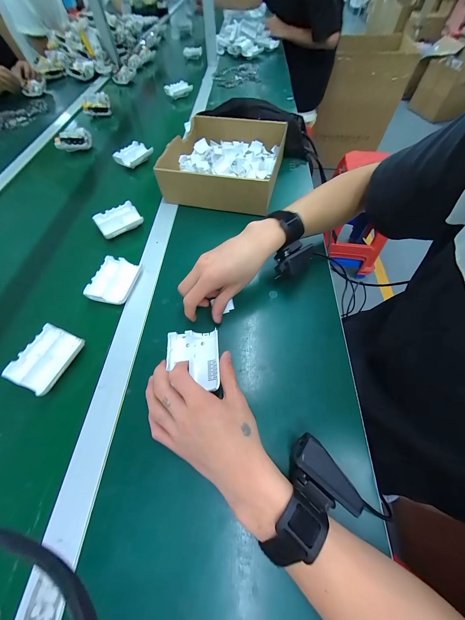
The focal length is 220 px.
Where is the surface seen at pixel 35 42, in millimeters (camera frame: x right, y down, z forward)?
(-931, -1268, 1054)

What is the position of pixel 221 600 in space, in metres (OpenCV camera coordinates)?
(-0.010, 0.260, 0.199)

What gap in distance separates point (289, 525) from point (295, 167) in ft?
2.113

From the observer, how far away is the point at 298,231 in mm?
319

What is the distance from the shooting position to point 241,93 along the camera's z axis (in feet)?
2.615

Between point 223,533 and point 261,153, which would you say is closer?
point 223,533

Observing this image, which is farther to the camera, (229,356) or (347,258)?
(347,258)

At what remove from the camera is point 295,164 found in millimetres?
542

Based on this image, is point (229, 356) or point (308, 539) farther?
point (229, 356)

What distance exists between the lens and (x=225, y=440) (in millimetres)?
213

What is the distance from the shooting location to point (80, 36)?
0.863 metres

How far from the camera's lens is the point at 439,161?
220mm

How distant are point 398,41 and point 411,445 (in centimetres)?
220.7

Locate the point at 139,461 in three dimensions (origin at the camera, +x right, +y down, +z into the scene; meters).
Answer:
(-0.104, 0.170, 0.249)

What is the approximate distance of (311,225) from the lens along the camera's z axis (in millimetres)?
358

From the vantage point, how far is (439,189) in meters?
0.224

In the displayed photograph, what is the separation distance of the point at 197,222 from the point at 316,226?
0.264m

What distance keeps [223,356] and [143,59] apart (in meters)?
1.320

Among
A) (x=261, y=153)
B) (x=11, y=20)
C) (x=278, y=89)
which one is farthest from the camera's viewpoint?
(x=11, y=20)

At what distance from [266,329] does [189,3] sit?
1755 millimetres

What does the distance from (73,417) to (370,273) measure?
4.306 ft

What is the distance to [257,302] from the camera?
1.177ft

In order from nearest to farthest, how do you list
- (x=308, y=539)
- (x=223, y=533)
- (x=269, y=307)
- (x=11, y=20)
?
1. (x=308, y=539)
2. (x=223, y=533)
3. (x=269, y=307)
4. (x=11, y=20)
